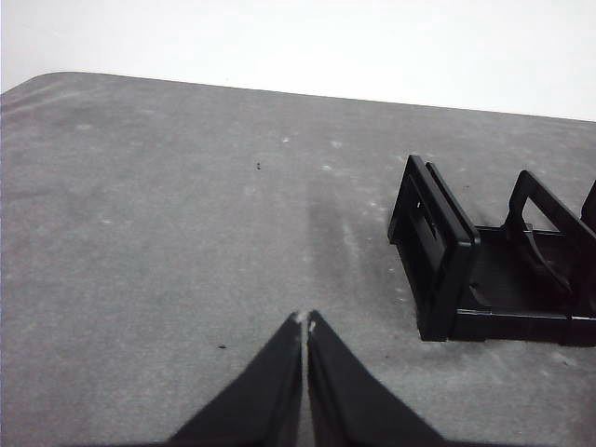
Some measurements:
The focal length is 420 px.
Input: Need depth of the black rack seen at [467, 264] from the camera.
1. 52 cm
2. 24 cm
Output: 2
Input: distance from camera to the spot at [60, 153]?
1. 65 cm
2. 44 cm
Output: 2
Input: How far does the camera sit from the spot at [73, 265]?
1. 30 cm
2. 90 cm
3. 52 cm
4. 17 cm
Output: 1
